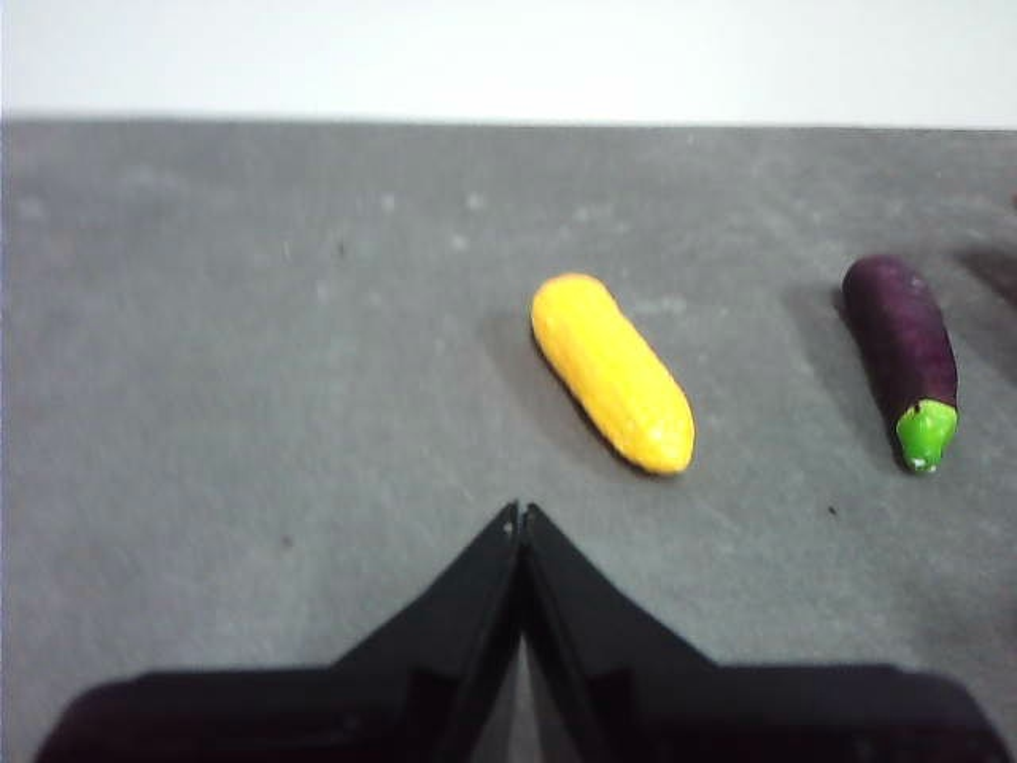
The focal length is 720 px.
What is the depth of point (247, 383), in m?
0.345
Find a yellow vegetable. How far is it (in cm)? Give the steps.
Location: (612, 371)
Edge pixels: (578, 403), (652, 348)
Span in pixels = sqrt((652 - 578)^2 + (403 - 348)^2) = 92 px
Physical span: about 4.3 cm
Depth = focal length * physical span / span in pixels = 720 * 4.3 / 92 = 33.7 cm
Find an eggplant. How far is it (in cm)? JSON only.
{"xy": [904, 360], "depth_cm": 35.0}
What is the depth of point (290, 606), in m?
0.248
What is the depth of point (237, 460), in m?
0.304
